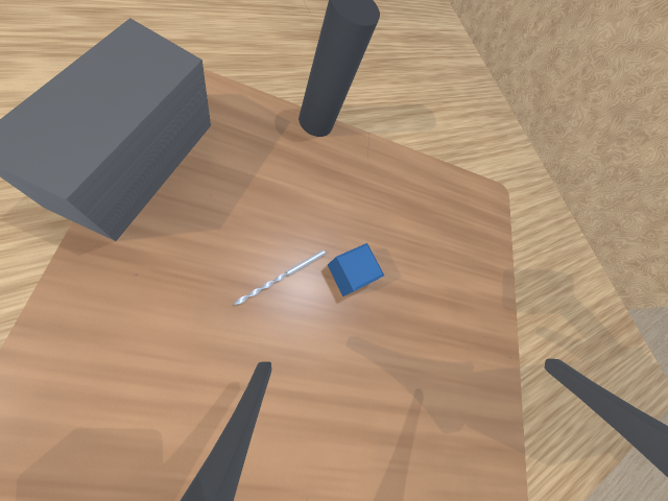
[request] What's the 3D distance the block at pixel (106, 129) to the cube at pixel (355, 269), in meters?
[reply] 0.123 m
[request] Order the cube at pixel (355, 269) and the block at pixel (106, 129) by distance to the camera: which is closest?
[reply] the block
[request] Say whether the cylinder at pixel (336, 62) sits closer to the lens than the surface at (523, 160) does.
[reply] yes
